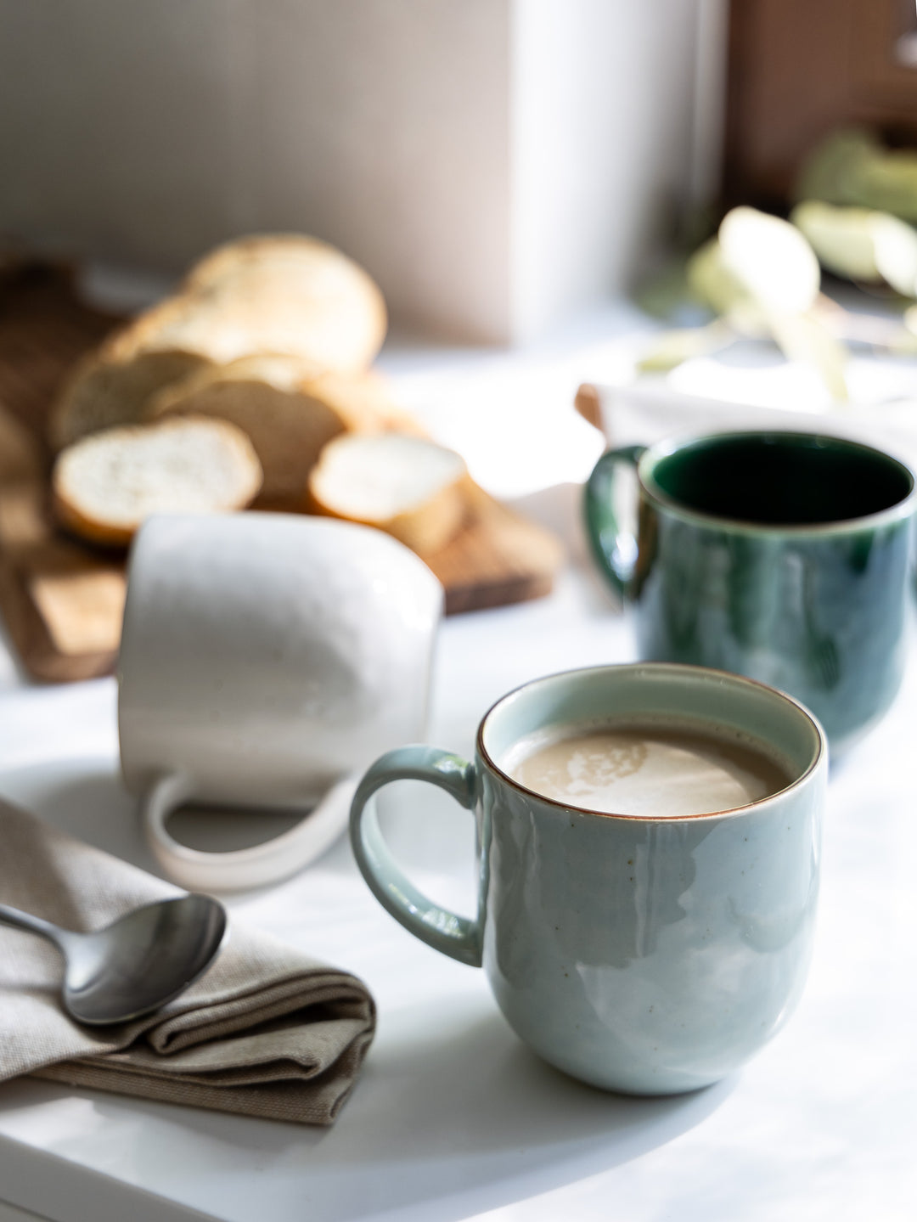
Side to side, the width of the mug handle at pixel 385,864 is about 3.3 cm.
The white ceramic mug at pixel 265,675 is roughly 9.5 cm across.
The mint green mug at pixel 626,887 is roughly 10.1 cm across.
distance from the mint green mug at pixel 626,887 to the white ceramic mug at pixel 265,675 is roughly 16.5 cm
